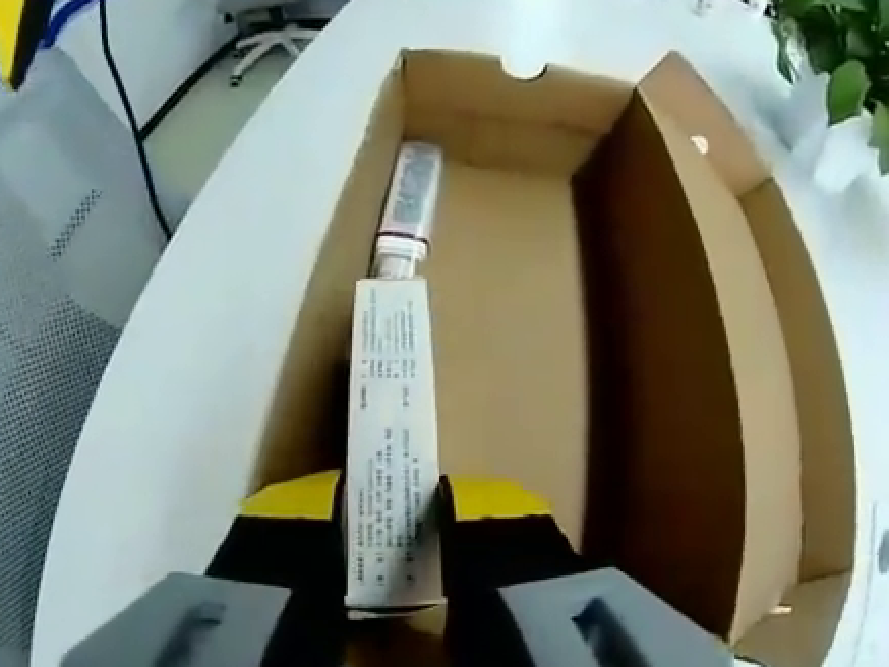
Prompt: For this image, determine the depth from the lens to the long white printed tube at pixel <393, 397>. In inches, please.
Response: Roughly 5.3 in from the viewpoint.

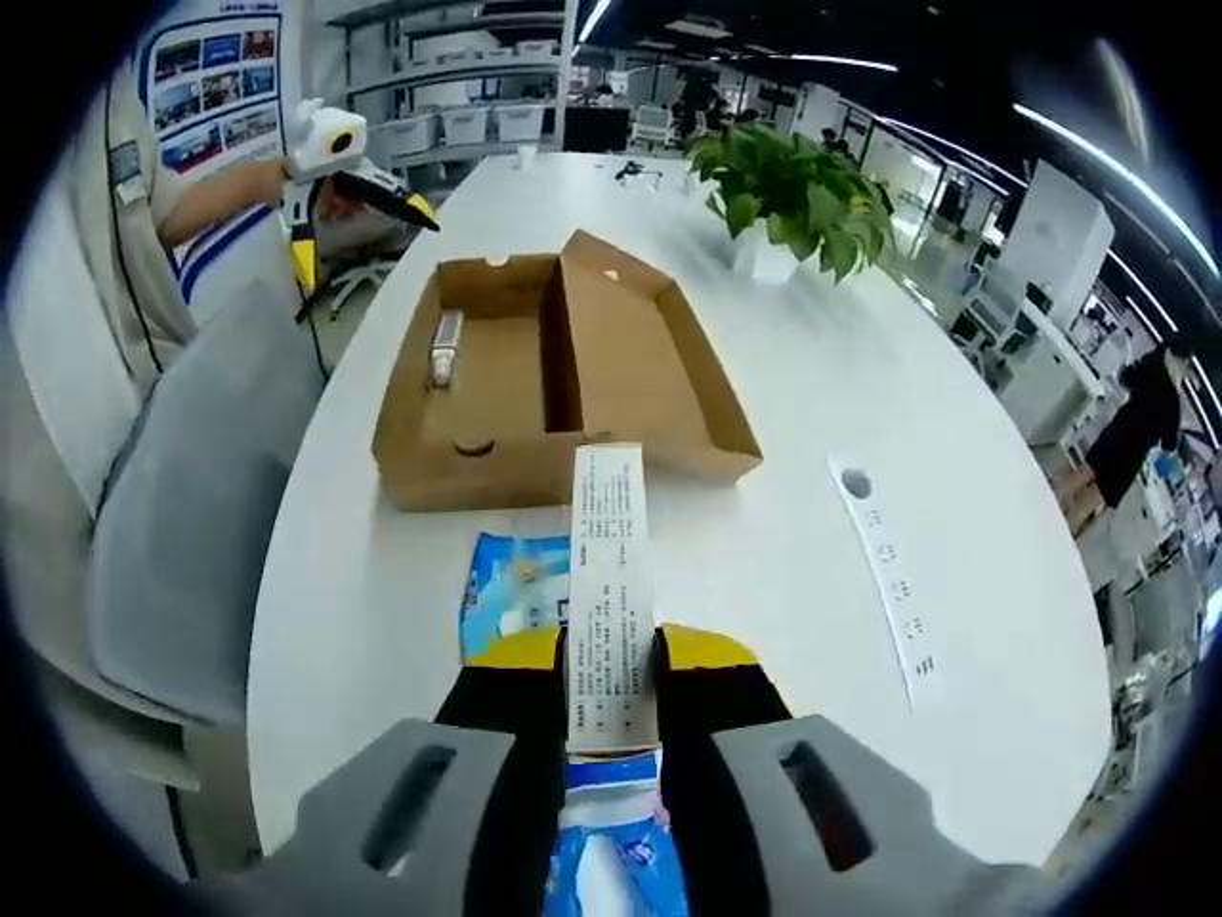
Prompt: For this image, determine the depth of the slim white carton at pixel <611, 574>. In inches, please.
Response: Roughly 5.1 in from the viewpoint.

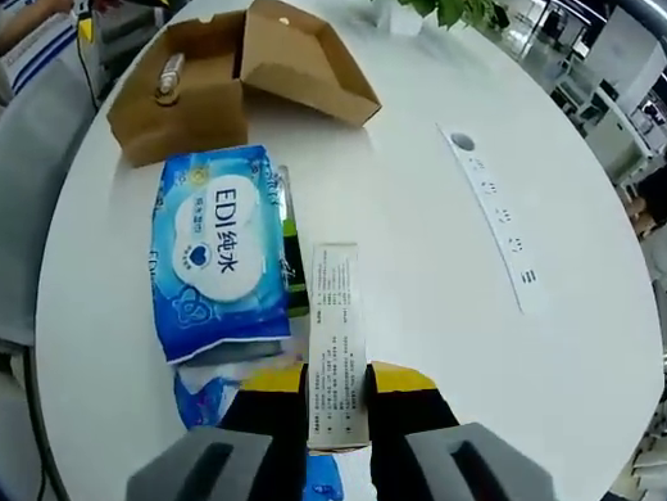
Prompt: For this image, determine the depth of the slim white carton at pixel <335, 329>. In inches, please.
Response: Roughly 5.0 in from the viewpoint.

